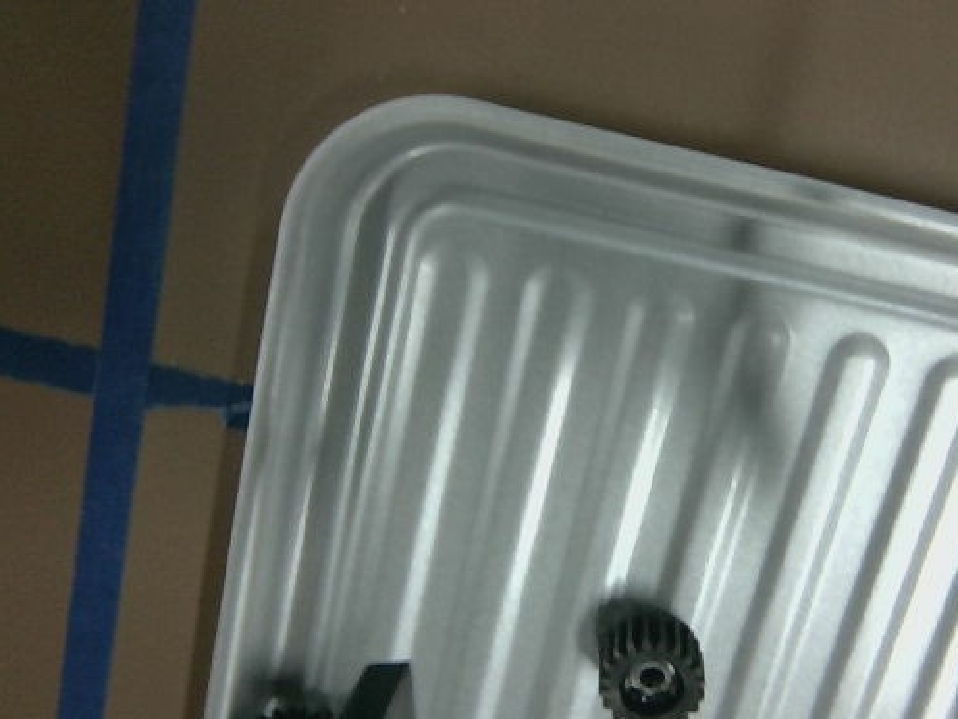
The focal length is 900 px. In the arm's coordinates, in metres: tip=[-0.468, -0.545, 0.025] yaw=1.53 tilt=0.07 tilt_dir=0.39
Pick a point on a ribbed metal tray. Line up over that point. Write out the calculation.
Ribbed metal tray: pixel (579, 365)
Where the gripper would land: (670, 621)
Error right in the image ≈ -0.017 m
Error up in the image ≈ 0.052 m
Image right, in the arm's axes = (cos(yaw), sin(yaw)) = (cos(1.53), sin(1.53)) = (0.041, 0.999)
Image up, in the arm's axes = (-sin(yaw), cos(yaw)) = (-0.999, 0.041)
Move = error right · image right + error up · image up = -0.017 · (0.041, 0.999) + 0.052 · (-0.999, 0.041) = (-0.053, -0.015) m
Target = tip + move = (-0.468, -0.545) + (-0.053, -0.015) = (-0.521, -0.560) m
Distance to move = √((-0.053)² + (-0.015)²) = 0.055 m
Lined up before moving (within 0.02 m)? 0.055 ≥ 0.02, so no
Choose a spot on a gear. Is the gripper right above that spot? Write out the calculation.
Gear: pixel (652, 671)
Where the gripper would land: (670, 621)
Error right in the image ≈ -0.004 m
Error up in the image ≈ -0.010 m
Image right, in the arm's axes = (cos(yaw), sin(yaw)) = (cos(1.53), sin(1.53)) = (0.041, 0.999)
Image up, in the arm's axes = (-sin(yaw), cos(yaw)) = (-0.999, 0.041)
Move = error right · image right + error up · image up = -0.004 · (0.041, 0.999) + (-0.010) · (-0.999, 0.041) = (0.010, -0.004) m
Target = tip + move = (-0.468, -0.545) + (0.010, -0.004) = (-0.458, -0.549) m
Distance to move = √(0.010² + (-0.004)²) = 0.011 m
Lined up (within 0.02 m)? 0.011 < 0.02, so yes
